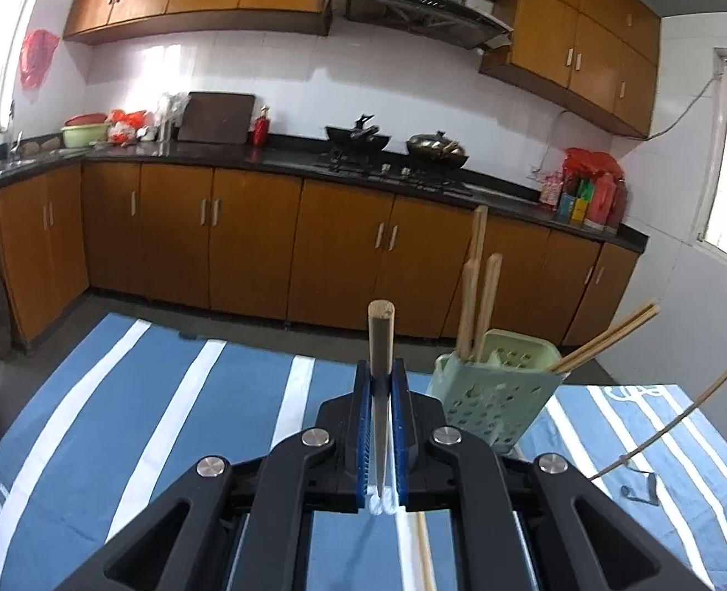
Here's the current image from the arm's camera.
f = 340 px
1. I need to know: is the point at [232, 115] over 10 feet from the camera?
No
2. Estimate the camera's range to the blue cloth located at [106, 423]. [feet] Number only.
0.9
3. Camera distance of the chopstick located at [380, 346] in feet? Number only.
0.4
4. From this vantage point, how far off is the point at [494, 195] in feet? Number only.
5.5
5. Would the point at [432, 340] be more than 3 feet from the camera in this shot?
Yes
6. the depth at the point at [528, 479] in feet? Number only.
0.2
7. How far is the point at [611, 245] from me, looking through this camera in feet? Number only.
4.9
